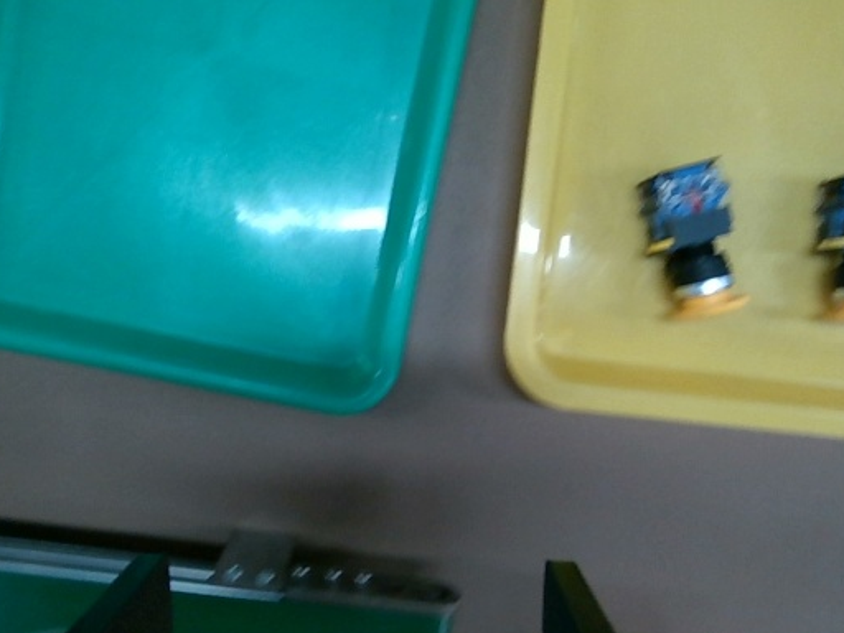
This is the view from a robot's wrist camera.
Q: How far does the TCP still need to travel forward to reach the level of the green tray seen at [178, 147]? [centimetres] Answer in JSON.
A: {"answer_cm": 19}
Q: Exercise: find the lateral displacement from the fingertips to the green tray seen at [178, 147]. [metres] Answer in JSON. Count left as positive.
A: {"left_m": 0.11}
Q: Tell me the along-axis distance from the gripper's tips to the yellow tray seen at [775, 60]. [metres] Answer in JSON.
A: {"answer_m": 0.20}
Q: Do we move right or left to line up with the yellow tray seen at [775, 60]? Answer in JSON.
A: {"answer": "right"}
